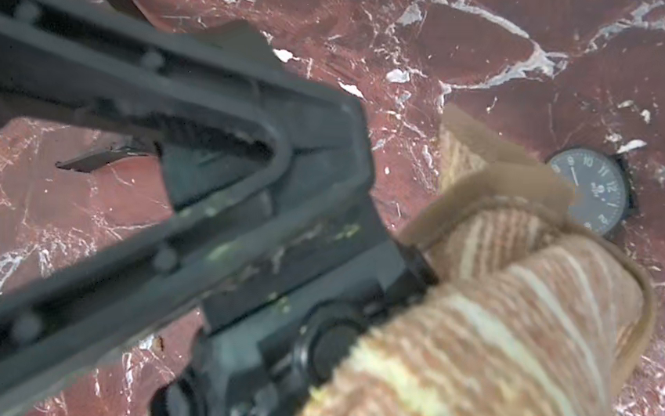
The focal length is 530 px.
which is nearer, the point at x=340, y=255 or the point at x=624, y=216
the point at x=340, y=255
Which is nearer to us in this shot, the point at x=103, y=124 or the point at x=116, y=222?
the point at x=103, y=124
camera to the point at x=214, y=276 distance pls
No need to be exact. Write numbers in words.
three inches
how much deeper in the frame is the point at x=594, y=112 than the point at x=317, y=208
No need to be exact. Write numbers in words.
six inches
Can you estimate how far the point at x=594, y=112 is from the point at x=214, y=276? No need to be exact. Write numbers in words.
nine inches
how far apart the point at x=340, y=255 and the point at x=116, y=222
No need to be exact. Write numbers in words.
twelve inches
